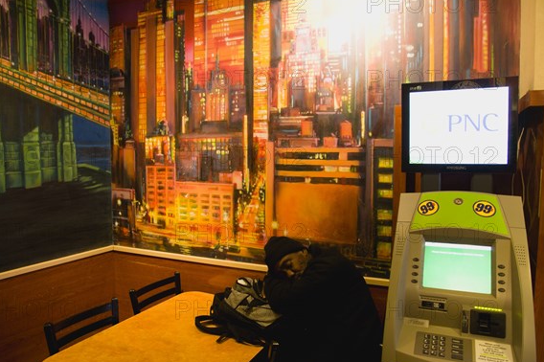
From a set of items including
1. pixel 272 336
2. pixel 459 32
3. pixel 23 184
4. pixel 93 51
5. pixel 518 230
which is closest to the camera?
pixel 518 230

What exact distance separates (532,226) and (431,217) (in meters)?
0.55

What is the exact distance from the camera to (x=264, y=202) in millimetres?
2815

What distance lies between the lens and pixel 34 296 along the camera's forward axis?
276 centimetres

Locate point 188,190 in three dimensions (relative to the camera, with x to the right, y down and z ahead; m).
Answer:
(-0.69, 0.07, 3.13)

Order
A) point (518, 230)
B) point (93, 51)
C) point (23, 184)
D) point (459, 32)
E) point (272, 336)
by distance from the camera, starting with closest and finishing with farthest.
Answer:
point (518, 230) < point (272, 336) < point (459, 32) < point (23, 184) < point (93, 51)

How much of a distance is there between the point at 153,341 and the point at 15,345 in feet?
4.89

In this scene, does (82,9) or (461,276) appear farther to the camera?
(82,9)

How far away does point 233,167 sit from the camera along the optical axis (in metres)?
2.92

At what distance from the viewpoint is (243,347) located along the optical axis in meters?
1.84

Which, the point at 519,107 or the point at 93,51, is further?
the point at 93,51

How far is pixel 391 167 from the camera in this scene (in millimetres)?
2457

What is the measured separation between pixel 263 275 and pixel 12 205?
6.03 feet

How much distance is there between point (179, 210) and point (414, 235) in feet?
6.66

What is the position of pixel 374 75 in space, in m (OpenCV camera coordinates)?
(0.66, -0.68, 2.47)

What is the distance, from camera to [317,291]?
6.20ft

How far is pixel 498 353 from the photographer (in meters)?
1.46

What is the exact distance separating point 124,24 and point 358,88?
2.18m

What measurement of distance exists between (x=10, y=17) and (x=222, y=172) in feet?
5.94

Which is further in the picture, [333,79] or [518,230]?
[333,79]

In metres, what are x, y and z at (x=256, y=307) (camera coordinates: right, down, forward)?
(-0.08, 0.68, 2.03)

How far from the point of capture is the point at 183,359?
1702mm

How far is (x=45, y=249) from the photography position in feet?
9.39
